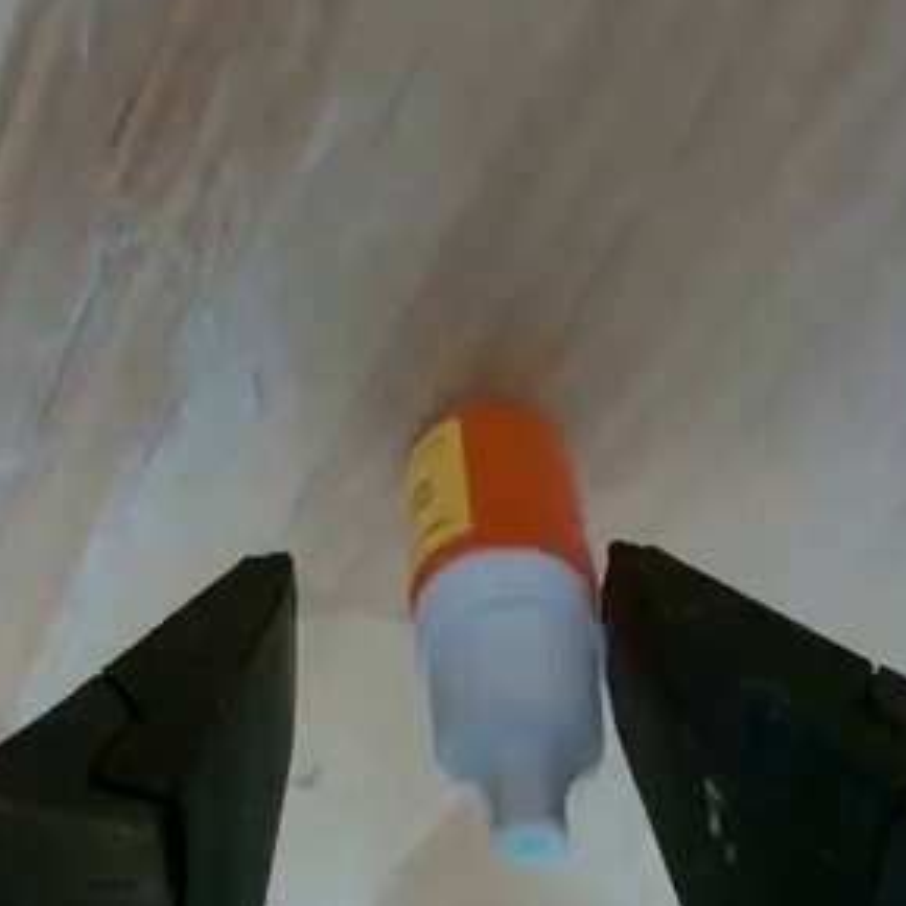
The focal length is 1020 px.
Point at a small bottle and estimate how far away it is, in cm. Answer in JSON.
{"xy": [503, 568], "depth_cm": 9.5}
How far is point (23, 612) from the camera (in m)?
0.14
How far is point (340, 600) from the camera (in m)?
0.14
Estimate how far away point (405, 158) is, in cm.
10.0
